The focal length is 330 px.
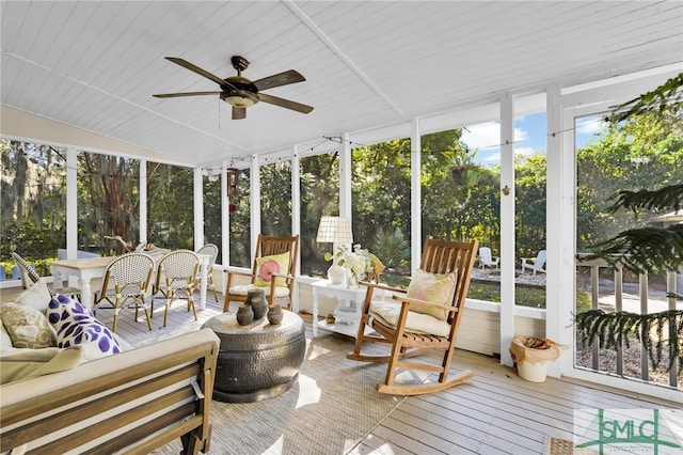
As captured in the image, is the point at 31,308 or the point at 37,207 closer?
the point at 31,308

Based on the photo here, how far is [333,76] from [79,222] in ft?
15.5

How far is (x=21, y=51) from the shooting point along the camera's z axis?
320 centimetres

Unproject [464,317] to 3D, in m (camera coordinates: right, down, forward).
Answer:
(1.23, 0.90, 3.32)

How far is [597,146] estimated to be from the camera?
2725 mm

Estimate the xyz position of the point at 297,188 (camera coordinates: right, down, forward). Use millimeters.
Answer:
(-655, -576, 4918)

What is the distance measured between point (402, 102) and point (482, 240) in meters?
1.61

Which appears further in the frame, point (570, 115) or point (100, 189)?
point (100, 189)

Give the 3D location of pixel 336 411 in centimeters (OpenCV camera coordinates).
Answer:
(-3, 123, 223)

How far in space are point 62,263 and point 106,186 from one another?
1.98 meters

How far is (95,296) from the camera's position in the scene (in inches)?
187

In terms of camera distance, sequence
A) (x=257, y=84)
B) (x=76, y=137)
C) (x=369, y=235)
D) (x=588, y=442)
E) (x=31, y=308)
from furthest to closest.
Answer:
(x=76, y=137), (x=369, y=235), (x=257, y=84), (x=588, y=442), (x=31, y=308)

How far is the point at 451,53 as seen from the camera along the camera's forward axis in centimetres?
256

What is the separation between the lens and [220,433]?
6.56 feet

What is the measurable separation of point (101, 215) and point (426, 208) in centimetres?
515

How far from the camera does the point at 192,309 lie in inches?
182

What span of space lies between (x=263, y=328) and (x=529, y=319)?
7.59 feet

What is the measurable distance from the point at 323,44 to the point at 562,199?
2335 mm

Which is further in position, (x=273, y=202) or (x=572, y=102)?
(x=273, y=202)

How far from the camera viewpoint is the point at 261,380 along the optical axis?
2.28 meters

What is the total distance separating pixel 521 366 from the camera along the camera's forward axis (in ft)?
8.85

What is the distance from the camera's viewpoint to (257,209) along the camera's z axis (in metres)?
5.50

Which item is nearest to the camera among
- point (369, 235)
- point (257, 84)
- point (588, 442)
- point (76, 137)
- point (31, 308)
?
point (31, 308)
